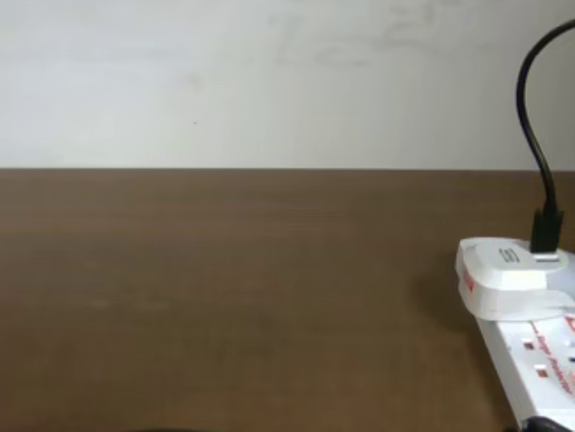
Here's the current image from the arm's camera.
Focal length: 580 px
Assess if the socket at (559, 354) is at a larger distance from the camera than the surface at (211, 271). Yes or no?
No.
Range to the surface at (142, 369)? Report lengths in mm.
351 mm.
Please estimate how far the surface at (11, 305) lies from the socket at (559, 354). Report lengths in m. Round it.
0.36 m.
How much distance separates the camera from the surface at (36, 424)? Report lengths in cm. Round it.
31 cm.
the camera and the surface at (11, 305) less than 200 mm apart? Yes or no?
No.
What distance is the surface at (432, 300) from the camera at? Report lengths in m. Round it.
0.42 m.
